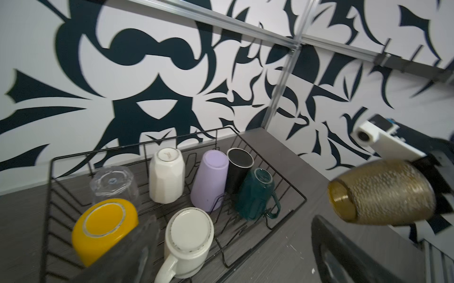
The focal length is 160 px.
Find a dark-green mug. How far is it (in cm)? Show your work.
Pixel: (257, 186)
Endpoints: (255, 168), (258, 217)
Span in the image = sqrt((258 - 255)^2 + (217 - 168)^2) = 49 px
True span: about 11.9 cm
Distance = focal length * true span / span in the image = 160 * 11.9 / 49 = 38.9 cm
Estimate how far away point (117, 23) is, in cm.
34.2
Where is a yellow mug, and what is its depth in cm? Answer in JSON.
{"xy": [109, 220], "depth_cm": 23.3}
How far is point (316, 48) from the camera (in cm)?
72.7
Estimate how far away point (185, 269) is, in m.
0.26
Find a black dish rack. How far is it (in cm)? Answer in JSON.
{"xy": [240, 236], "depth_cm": 39.9}
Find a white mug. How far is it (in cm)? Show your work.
Pixel: (189, 230)
Endpoints: (164, 242), (208, 252)
Span in the image = sqrt((208 - 164)^2 + (252 - 242)^2) = 45 px
True span: about 7.2 cm
Distance = focal length * true span / span in the image = 160 * 7.2 / 45 = 25.6 cm
